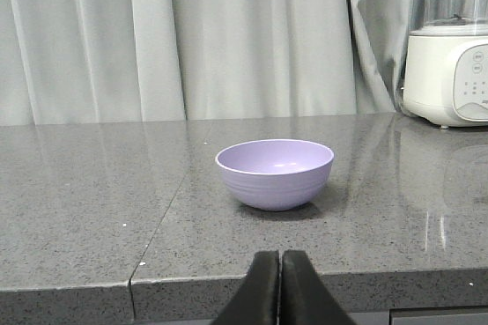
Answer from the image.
Query: Along the gripper's pointing direction, would the bowl lie beyond a 20 centimeters advance? Reply YES or NO.
Result: YES
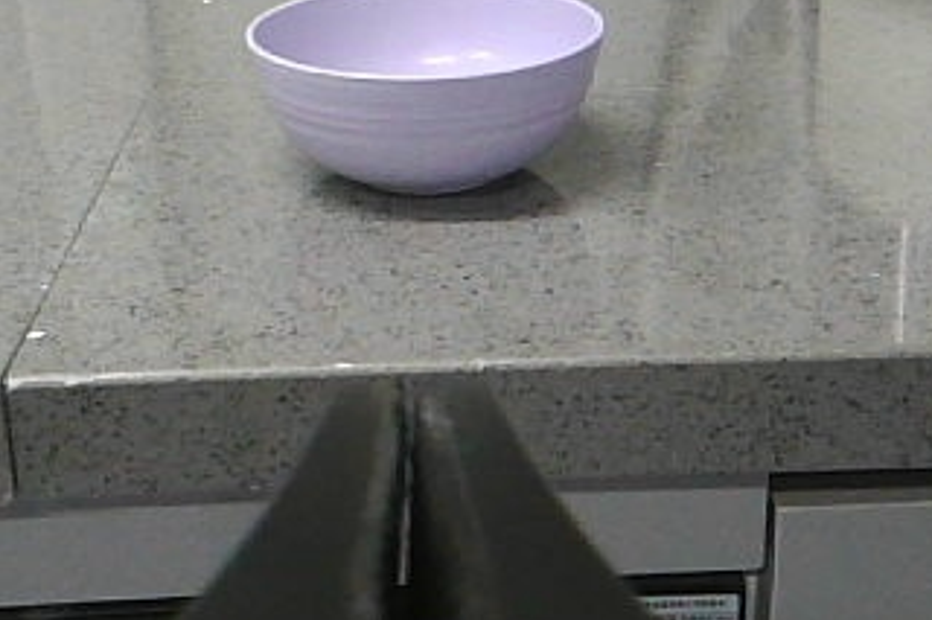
Query: Along the gripper's pointing direction, would the bowl lie beyond a 18 centimeters advance? Reply YES or NO.
Result: YES
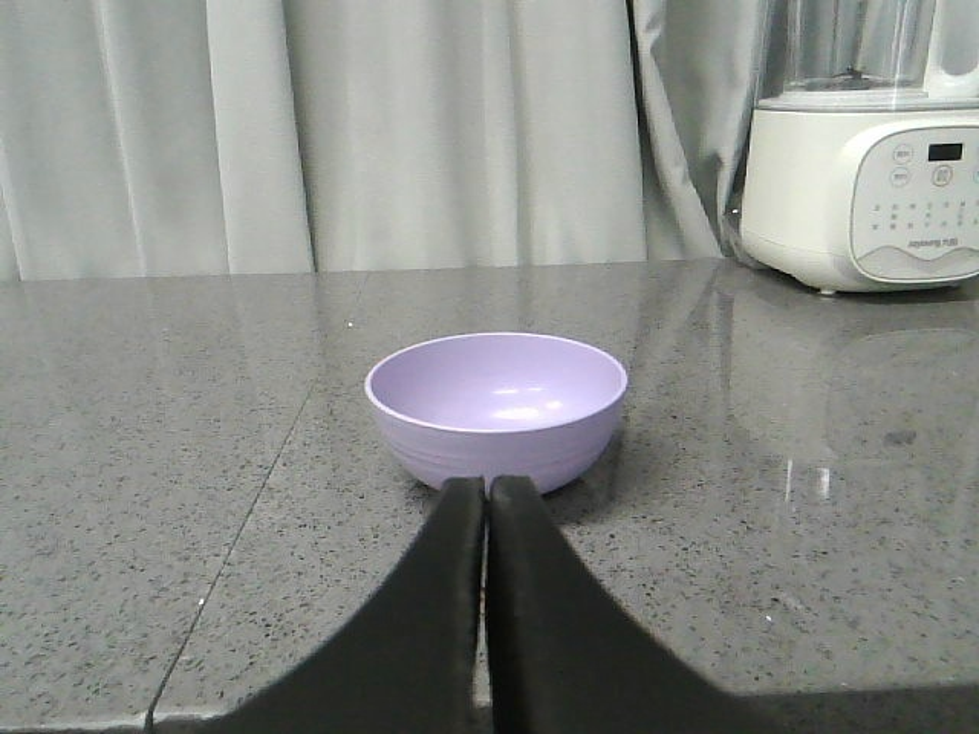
Query: Along the gripper's pointing direction, would the bowl lie beyond a 10 centimeters advance? Reply YES or NO.
Result: YES
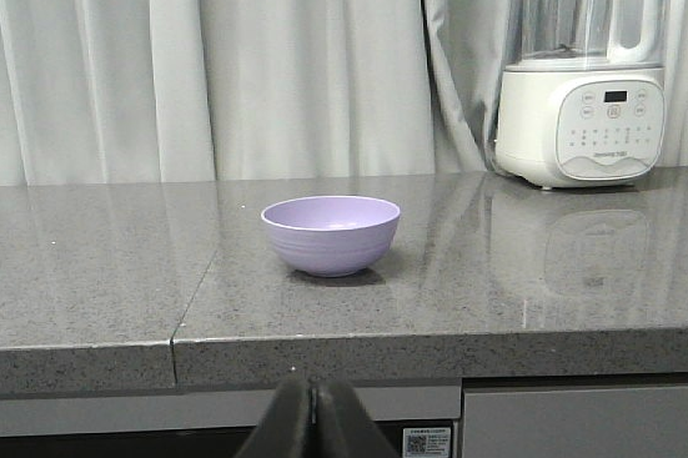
Query: Along the gripper's pointing direction, would the bowl lie beyond a 30 centimeters advance? Reply YES or NO.
Result: YES
